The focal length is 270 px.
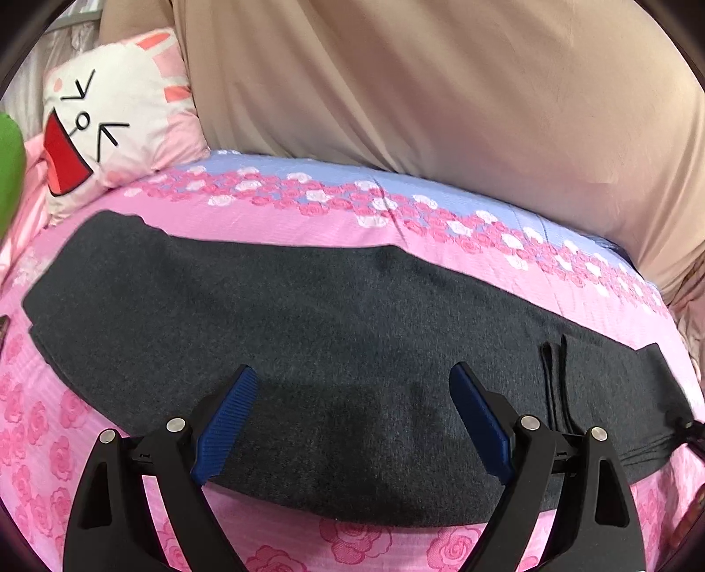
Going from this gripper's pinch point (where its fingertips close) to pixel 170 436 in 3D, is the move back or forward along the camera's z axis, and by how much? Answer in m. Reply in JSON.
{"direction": "back", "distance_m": 0.071}

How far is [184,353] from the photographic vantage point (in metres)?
0.143

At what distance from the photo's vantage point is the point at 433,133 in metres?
0.350

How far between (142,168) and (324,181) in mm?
341

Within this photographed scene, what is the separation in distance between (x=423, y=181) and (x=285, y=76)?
0.978 feet

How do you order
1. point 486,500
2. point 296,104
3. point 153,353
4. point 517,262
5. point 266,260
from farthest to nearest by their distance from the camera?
1. point 296,104
2. point 517,262
3. point 266,260
4. point 153,353
5. point 486,500

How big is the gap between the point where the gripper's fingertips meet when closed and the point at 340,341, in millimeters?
44

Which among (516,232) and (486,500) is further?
(516,232)

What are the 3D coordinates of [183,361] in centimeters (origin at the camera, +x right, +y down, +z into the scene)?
(-10.3, 4.0, 13.9)

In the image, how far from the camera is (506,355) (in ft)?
0.603

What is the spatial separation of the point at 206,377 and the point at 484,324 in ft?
0.673

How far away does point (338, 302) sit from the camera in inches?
7.76

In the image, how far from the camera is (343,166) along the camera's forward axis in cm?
43.6

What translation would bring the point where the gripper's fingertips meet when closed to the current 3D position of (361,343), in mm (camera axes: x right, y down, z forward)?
(5, -4, 44)

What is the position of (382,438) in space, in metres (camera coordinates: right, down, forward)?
(0.015, 0.075, 0.129)

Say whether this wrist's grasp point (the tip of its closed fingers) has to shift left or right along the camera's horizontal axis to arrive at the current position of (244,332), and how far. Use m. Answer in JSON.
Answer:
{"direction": "left", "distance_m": 0.070}

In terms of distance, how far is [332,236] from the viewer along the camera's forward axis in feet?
0.891

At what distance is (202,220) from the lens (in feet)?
0.871

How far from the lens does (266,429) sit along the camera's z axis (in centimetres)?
12.3

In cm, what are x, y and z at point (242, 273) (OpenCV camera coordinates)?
(-8.8, -1.8, 20.0)

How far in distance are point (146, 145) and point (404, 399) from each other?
20.99 inches

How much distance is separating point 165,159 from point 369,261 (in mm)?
448

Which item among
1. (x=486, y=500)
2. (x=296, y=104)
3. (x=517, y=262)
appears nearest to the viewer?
(x=486, y=500)

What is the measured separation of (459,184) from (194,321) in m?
0.448

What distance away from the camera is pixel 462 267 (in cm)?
26.8

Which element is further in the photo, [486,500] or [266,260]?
[266,260]

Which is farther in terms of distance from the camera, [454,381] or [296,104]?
[296,104]
